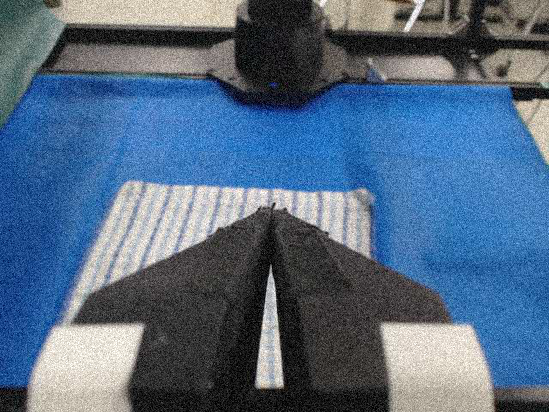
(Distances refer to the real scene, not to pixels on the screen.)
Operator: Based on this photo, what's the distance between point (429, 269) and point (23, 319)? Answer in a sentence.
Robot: Between point (429, 269) and point (23, 319), the distance is 8.5 cm.
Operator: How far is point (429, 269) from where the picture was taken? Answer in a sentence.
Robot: The distance from the camera to point (429, 269) comes out to 12.4 cm.
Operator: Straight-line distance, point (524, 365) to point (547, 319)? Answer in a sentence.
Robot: Going straight from point (524, 365) to point (547, 319) covers 0.8 cm.
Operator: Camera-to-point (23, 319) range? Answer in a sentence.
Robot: The range from the camera to point (23, 319) is 9.0 cm.
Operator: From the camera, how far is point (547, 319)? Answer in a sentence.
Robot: From where the picture was taken, point (547, 319) is about 8.8 cm away.
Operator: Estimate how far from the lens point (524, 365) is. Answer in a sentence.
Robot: Judging by eye, point (524, 365) is 8.8 cm from the camera.
